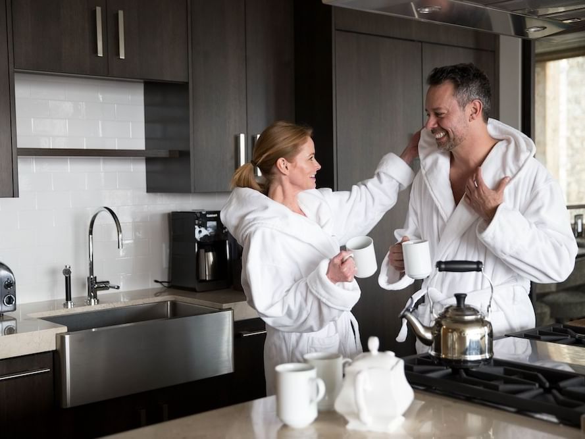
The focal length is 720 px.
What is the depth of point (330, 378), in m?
1.545
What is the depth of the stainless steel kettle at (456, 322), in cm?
172.7
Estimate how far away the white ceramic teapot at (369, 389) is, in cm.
142.8
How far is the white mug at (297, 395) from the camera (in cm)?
144.0
